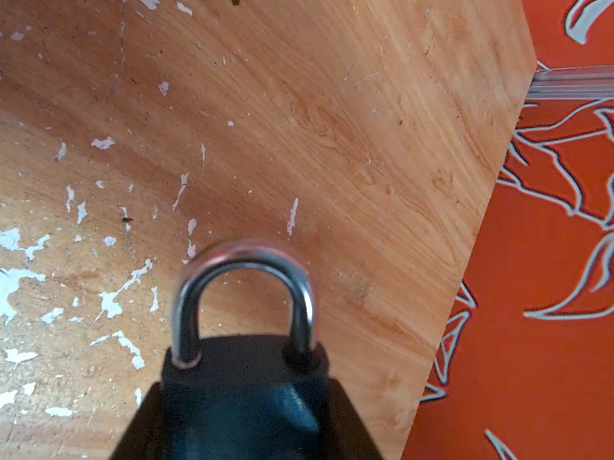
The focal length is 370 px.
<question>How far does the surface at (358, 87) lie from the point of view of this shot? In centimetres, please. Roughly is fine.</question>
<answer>32 centimetres from the camera.</answer>
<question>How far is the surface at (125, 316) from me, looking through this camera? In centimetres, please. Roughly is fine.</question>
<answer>Looks like 21 centimetres.</answer>
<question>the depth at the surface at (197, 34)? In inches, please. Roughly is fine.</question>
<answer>That's 8 inches.</answer>
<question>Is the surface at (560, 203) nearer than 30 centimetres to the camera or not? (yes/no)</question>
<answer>no</answer>
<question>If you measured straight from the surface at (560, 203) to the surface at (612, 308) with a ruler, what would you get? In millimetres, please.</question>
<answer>I get 149 millimetres.</answer>
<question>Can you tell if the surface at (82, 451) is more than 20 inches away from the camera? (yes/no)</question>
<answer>no</answer>
